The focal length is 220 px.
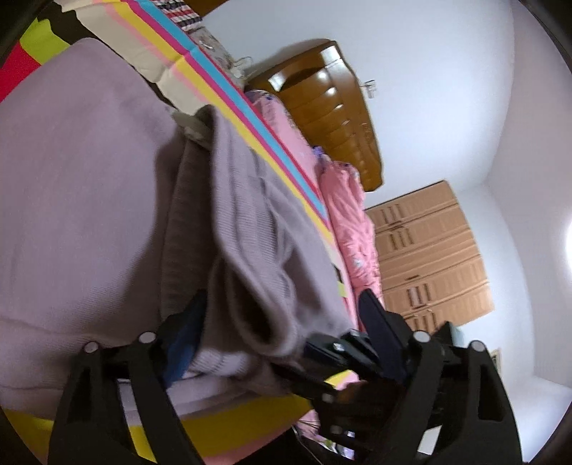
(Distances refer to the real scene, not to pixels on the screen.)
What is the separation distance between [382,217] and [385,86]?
6.288ft

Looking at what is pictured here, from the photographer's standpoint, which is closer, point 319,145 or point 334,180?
point 334,180

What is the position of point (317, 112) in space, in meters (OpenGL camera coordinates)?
(0.231, 0.897, -1.424)

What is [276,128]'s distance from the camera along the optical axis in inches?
37.74

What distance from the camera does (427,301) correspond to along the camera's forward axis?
2.256 metres

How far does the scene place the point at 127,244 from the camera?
10.8 cm

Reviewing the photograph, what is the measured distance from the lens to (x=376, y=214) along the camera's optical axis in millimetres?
2996

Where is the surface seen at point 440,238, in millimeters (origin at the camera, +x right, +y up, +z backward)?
(2050, -32, -2396)

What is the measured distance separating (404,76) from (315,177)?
1229mm

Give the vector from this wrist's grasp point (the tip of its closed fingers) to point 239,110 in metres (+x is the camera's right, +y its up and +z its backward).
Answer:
(-0.088, 0.276, -0.241)

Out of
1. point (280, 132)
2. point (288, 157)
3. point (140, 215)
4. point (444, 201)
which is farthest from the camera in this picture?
point (444, 201)

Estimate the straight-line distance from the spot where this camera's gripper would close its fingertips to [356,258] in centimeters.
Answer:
115.3

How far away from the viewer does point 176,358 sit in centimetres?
7.0

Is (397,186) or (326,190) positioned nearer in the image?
(326,190)

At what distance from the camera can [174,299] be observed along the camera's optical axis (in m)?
0.122

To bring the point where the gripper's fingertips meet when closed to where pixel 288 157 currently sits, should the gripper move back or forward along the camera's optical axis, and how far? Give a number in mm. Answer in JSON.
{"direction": "forward", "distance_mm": 441}

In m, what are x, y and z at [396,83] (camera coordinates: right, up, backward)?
(0.922, 1.266, -1.338)

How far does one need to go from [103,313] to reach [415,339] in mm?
149

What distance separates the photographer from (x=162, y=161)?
14.3 cm

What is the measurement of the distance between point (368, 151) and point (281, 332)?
217.2cm

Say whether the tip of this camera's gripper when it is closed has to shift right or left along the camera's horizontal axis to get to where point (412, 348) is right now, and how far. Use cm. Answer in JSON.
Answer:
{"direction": "right", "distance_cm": 5.3}

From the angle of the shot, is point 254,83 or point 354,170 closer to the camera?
point 254,83

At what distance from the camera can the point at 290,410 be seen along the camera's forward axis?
191 millimetres

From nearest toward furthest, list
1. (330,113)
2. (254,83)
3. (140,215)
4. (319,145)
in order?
1. (140,215)
2. (254,83)
3. (330,113)
4. (319,145)

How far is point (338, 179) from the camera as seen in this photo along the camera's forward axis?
134.8cm

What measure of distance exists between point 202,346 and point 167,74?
0.298 m

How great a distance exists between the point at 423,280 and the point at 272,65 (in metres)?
2.787
